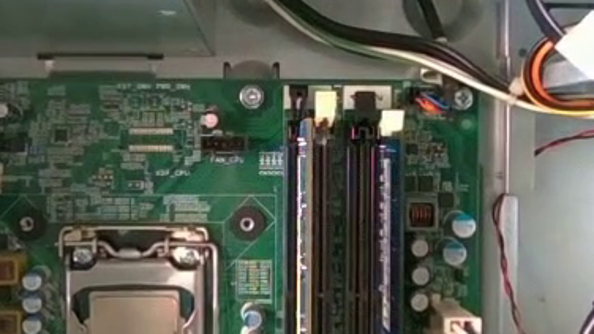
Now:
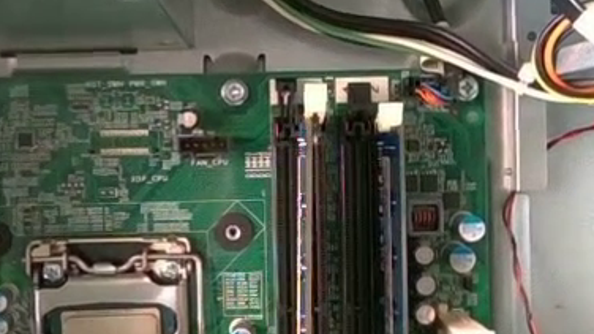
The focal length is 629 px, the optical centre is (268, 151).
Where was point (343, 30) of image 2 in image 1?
[352, 43]
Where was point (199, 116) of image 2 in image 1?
[220, 117]
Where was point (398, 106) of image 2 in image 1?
[400, 113]
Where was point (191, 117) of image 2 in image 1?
[213, 119]
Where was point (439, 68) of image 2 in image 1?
[438, 80]
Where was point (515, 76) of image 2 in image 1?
[506, 89]
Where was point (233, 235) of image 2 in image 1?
[246, 226]
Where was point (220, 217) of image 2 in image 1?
[235, 210]
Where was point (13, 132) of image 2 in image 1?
[50, 128]
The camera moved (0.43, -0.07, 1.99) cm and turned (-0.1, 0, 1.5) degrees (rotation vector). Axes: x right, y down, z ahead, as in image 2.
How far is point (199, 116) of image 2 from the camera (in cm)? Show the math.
Same point in image 1: (220, 117)
Lens distortion: small
With the camera's turn undone = (220, 117) rotated by (0.1, 0, -1.5) degrees = (219, 117)
Disparity in x = 219 - 199 = 20 px
Pixels from centre = 219 - 268 = -49 px
Depth = (focal length * move right - pixels from centre * move ahead) / disparity = (629 * 0.43 - (-49) * 1.99) / 20 = (270.47 - (-97.51)) / 20 = 367.98 / 20 = 18.4 cm
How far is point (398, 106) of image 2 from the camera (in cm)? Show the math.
Same point in image 1: (400, 113)
Lens distortion: small
With the camera's turn undone = (400, 113) rotated by (0.1, 0, -1.5) degrees = (399, 108)
Disparity in y = 108 - 106 = 2 px, too small to triangulate
Depth ≈ 17.6 cm
